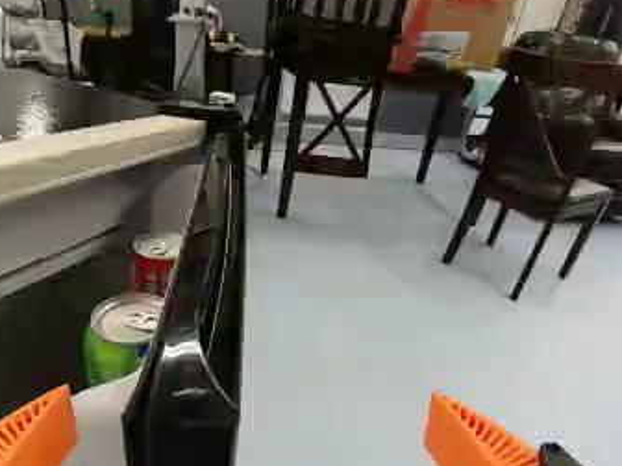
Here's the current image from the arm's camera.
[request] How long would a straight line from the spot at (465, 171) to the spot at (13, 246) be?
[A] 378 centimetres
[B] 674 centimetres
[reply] [A] 378 centimetres
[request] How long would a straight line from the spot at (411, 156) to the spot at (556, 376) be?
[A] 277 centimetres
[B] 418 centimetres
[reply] [A] 277 centimetres
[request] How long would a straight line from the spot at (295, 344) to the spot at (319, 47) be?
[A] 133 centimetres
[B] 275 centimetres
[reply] [A] 133 centimetres
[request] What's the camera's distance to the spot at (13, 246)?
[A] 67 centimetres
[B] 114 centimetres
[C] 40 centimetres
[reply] [C] 40 centimetres
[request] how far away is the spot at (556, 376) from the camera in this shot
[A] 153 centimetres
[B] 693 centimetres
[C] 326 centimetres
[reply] [A] 153 centimetres
